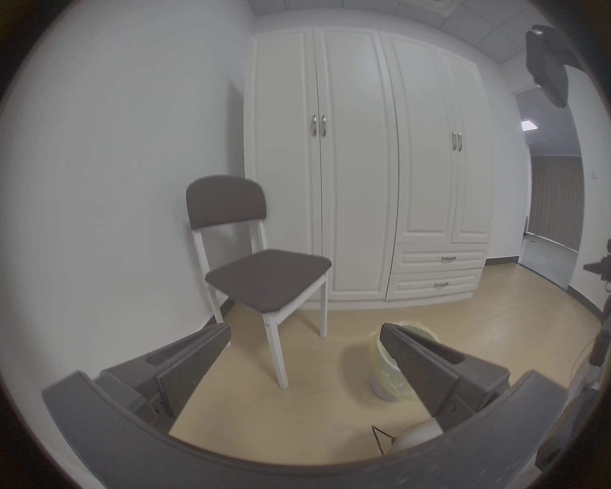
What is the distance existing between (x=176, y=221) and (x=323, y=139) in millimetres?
778

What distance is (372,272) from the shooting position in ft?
2.945

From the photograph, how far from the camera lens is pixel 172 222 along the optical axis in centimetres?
58.2

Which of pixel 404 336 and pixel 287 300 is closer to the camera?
pixel 404 336

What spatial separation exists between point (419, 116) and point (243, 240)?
1394mm

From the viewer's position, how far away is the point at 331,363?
633 millimetres

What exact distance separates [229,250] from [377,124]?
112.8cm

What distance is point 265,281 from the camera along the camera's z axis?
0.514 meters

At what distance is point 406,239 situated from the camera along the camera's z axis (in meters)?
0.823

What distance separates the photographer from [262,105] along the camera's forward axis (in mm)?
687

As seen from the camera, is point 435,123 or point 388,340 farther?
point 435,123

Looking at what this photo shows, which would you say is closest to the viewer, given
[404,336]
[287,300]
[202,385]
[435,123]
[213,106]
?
[404,336]

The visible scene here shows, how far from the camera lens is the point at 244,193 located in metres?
0.708

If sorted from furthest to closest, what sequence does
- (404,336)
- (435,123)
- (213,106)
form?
1. (213,106)
2. (435,123)
3. (404,336)

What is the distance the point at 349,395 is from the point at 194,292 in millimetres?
819

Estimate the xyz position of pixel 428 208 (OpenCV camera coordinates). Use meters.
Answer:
(0.678, -0.201, 0.762)

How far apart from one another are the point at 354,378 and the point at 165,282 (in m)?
0.865

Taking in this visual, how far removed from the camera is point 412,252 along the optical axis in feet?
2.755

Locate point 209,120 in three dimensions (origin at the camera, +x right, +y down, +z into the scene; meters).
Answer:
(-0.550, -0.721, 0.726)

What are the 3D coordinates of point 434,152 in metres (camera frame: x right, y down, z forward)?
(0.695, -0.499, 0.670)

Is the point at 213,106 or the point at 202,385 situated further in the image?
the point at 213,106

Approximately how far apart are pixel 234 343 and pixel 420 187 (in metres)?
1.267

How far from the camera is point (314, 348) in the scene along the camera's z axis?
0.726 metres
